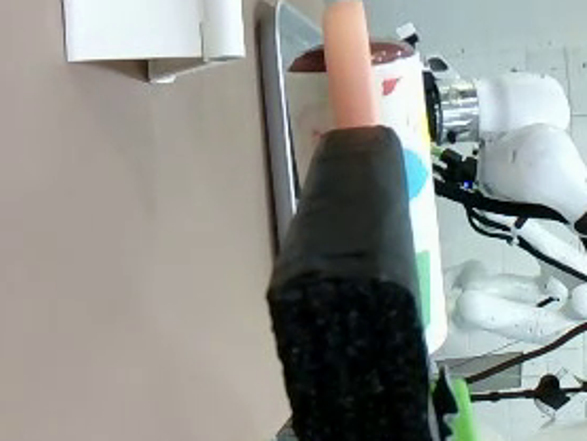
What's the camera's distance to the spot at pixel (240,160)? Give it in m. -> 0.763m
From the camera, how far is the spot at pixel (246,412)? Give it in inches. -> 28.9in
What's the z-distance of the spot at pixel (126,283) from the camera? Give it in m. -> 0.507m
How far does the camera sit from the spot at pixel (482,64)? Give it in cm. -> 434.7cm
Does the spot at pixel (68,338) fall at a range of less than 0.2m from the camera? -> No
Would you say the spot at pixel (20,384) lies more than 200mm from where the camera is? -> Yes
